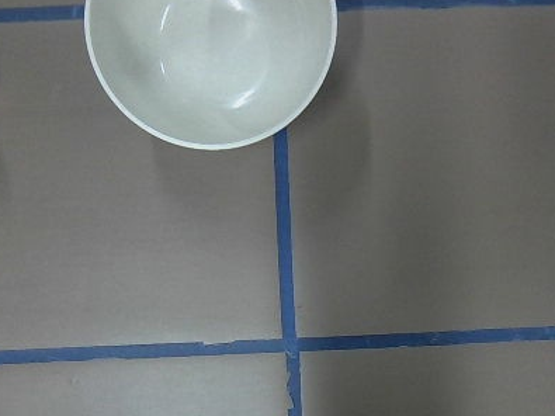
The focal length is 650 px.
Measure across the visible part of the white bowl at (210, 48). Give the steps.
Real size ≈ 14.3 cm
Edges: (90, 54), (332, 54)
Size in pixels = 332 − 90 = 242 px
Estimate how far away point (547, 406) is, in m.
0.48
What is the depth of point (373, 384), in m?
0.47
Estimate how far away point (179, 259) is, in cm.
46.3
